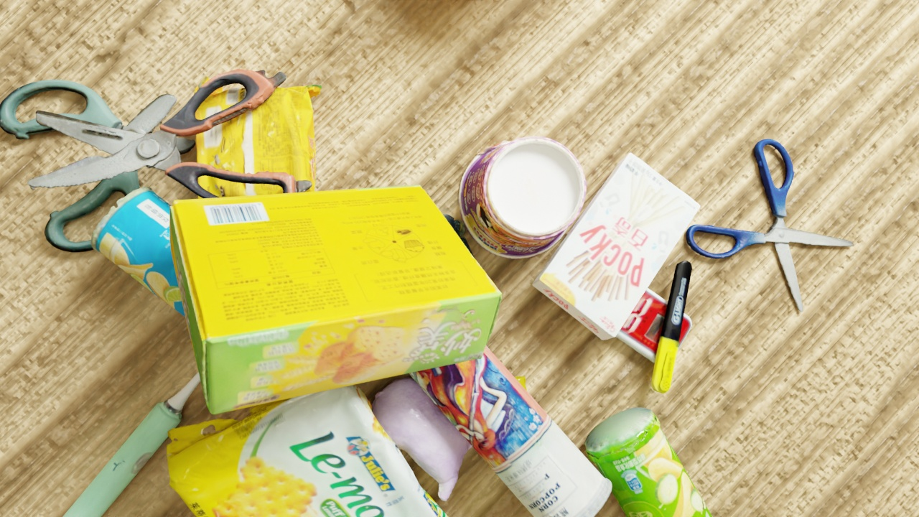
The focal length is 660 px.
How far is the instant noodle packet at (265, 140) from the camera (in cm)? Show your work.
Edges: (195, 140), (315, 140)
True span: about 10.6 cm
Span in pixels = 315 - 195 = 120 px
Depth = focal length * true span / span in pixels = 660 * 10.6 / 120 = 58.3 cm
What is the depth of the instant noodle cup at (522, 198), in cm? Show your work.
Edges: (458, 197), (585, 197)
True span: about 11.1 cm
Span in pixels = 585 - 458 = 127 px
Depth = focal length * true span / span in pixels = 660 * 11.1 / 127 = 57.7 cm
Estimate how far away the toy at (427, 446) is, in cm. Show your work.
Edges: (377, 393), (454, 487)
True span: about 11.0 cm
Span in pixels = sqrt((454 - 377)^2 + (487 - 393)^2) = 122 px
Depth = focal length * true span / span in pixels = 660 * 11.0 / 122 = 59.5 cm
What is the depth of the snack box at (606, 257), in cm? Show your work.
Edges: (666, 179), (570, 314)
True span: about 15.1 cm
Span in pixels = sqrt((666 - 570)^2 + (314 - 179)^2) = 166 px
Depth = focal length * true span / span in pixels = 660 * 15.1 / 166 = 60.0 cm
